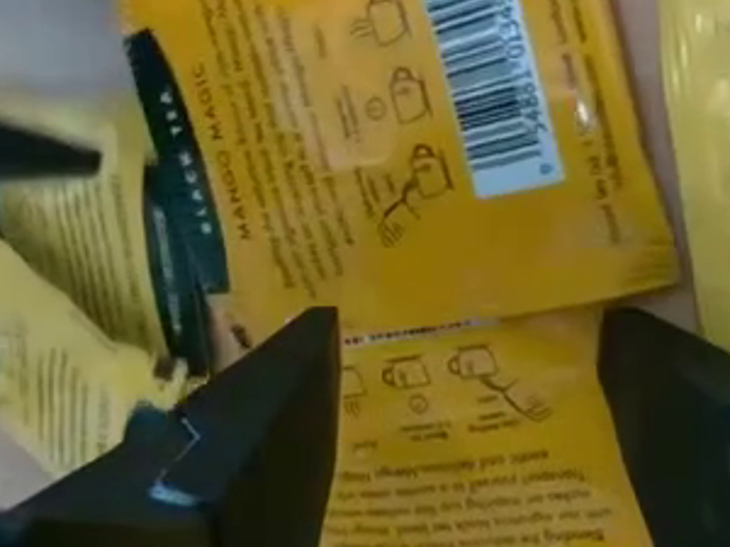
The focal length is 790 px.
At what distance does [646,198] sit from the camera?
0.097 metres

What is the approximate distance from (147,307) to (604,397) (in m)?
0.087

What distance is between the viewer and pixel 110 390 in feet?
0.524

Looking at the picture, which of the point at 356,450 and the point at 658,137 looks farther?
the point at 356,450

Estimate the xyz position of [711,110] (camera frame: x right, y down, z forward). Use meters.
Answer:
(0.040, -0.019, 0.089)

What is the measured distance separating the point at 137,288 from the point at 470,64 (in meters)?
0.082

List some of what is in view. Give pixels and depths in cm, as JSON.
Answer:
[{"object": "sachet", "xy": [465, 487], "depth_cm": 12.3}]

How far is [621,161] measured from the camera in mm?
97

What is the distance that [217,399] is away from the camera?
7.8 cm

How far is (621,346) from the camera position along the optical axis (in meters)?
0.101

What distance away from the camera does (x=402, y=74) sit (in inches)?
4.20

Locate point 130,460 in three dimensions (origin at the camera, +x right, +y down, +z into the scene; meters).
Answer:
(-0.019, 0.015, 0.067)

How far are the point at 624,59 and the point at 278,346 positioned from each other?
5.5 cm

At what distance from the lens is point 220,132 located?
12.3 centimetres

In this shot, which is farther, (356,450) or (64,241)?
(64,241)

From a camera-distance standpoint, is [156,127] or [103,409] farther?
[103,409]

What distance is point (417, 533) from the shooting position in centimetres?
13.0

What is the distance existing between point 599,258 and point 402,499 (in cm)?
5.3
